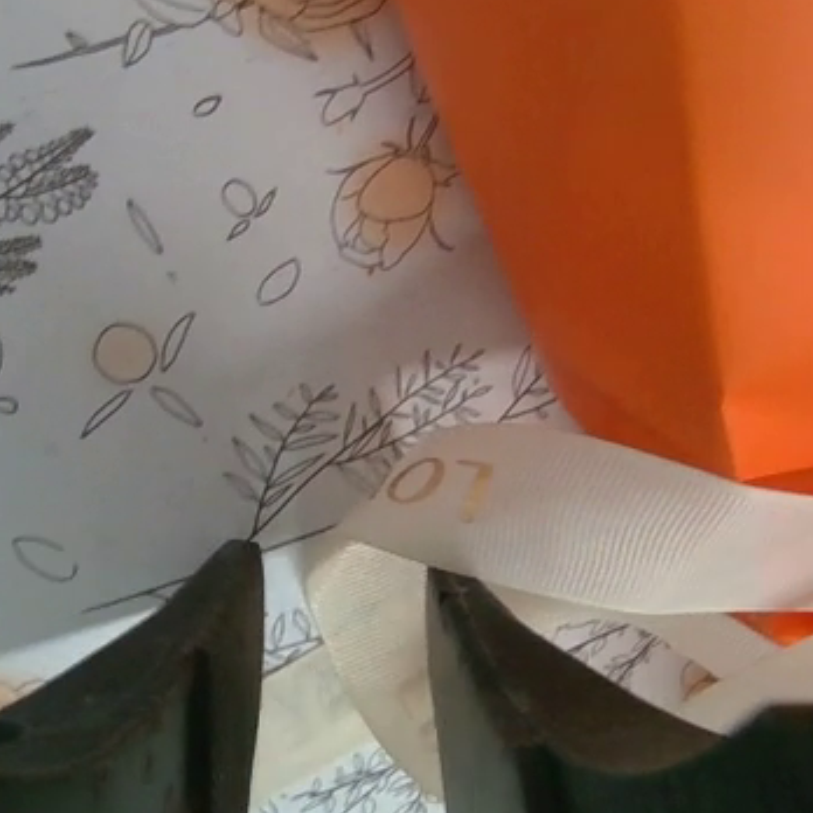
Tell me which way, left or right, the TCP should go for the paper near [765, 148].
I'm going with right.
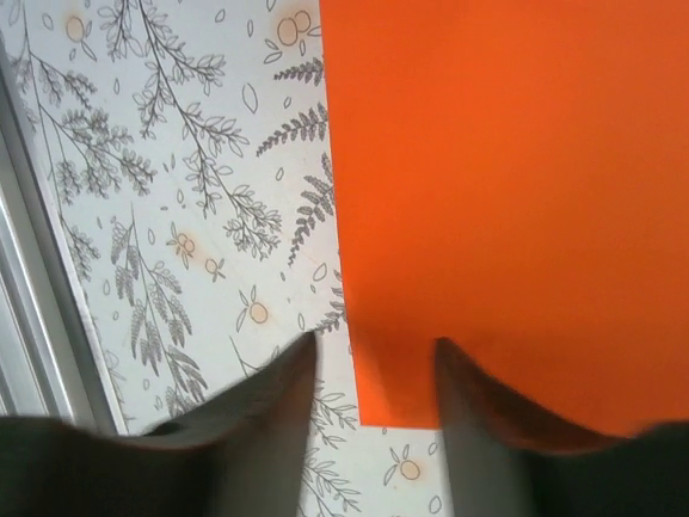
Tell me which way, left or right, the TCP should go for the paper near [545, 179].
I'm going with right.
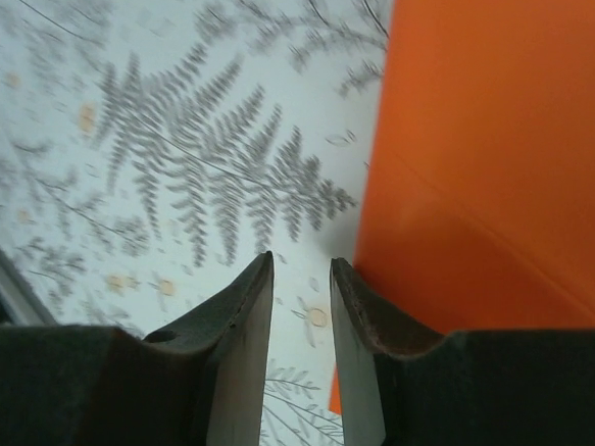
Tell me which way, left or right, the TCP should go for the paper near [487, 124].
I'm going with right.
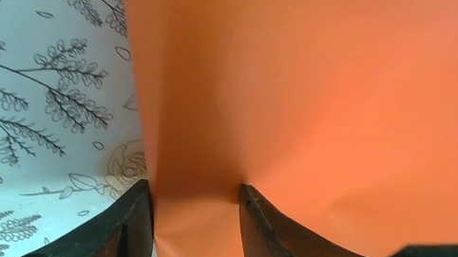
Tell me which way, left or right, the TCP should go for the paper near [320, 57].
I'm going with right.
